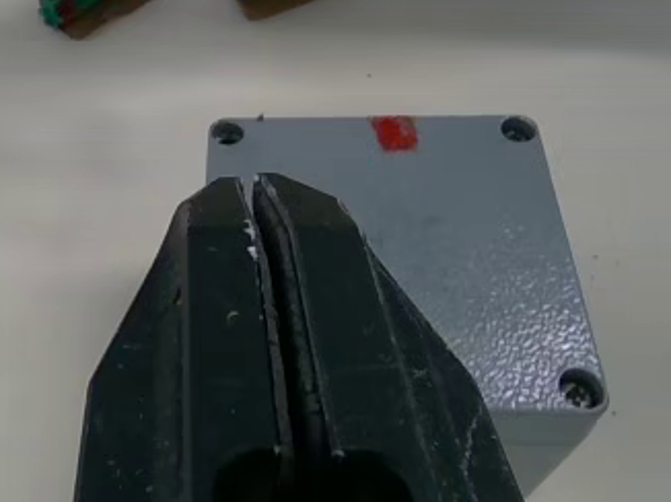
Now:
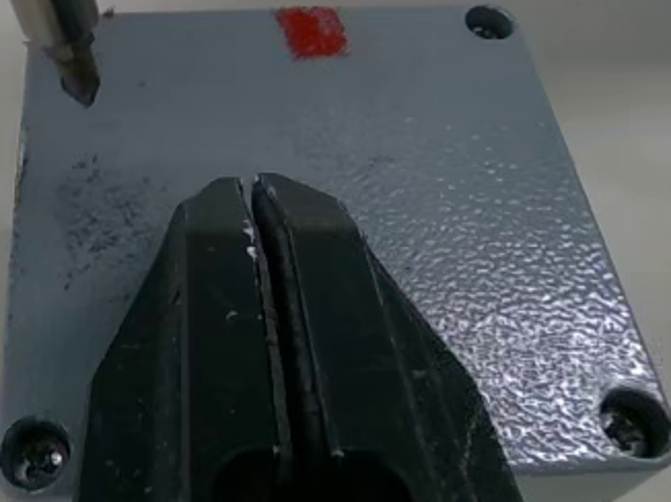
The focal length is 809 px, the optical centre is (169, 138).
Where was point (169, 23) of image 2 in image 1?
[289, 128]
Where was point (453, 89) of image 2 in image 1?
[480, 179]
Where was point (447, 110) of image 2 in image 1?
[474, 193]
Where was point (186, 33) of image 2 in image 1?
[299, 136]
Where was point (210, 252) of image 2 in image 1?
on the gripper
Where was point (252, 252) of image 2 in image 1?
on the gripper
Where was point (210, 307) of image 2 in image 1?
on the gripper
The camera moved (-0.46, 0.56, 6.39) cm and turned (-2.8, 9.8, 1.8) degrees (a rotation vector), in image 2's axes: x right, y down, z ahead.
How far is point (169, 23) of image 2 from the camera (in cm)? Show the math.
Same point in image 1: (289, 128)
Lens distortion: small
With the camera's turn undone = (289, 128) rotated by (2.8, -9.8, -1.8) degrees = (149, 87)
Shift in y = 87 - 23 = 64 px
Pixels from centre = 87 - 138 = -51 px
Depth = (focal length × move down - pixels from centre × move ahead) / shift = (809 × 0.56 - (-51) × 6.39) / 64 = (453.04 - (-325.89)) / 64 = 778.93 / 64 = 12.2 cm
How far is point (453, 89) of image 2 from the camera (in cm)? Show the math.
Same point in image 1: (480, 179)
Lens distortion: small
With the camera's turn undone = (480, 179) rotated by (2.8, -9.8, -1.8) degrees = (330, 131)
Shift in x = 330 - 453 = -123 px
Pixels from centre = 330 - 169 = 161 px
Depth = (focal length × move right - pixels from centre × move ahead) / shift = (809 × (-0.46) - 161 × 6.39) / (-123) = (-372.14 - 1028.79) / (-123) = -1400.93 / (-123) = 11.4 cm
